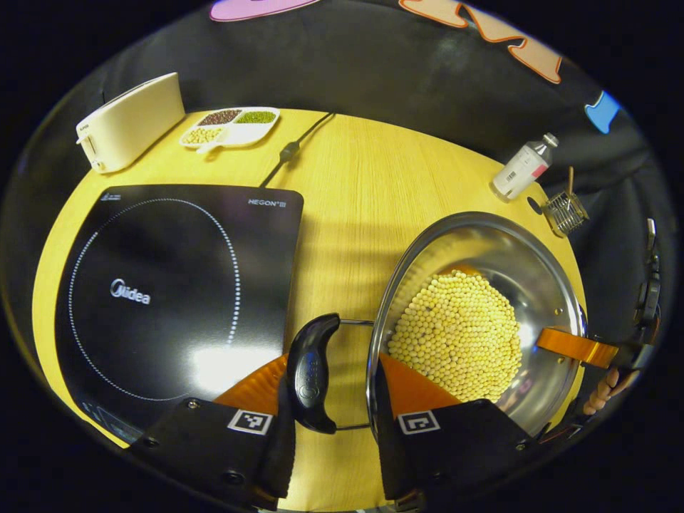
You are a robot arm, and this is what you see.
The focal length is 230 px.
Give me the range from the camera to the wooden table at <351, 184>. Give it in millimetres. 278mm.
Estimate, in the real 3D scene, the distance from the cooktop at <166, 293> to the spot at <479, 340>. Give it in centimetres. 27.4cm.
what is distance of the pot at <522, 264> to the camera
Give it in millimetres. 185mm.
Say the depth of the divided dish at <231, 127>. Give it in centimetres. 28.0cm.
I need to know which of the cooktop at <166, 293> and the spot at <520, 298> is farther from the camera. The spot at <520, 298>.
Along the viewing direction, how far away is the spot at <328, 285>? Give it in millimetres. 216mm.
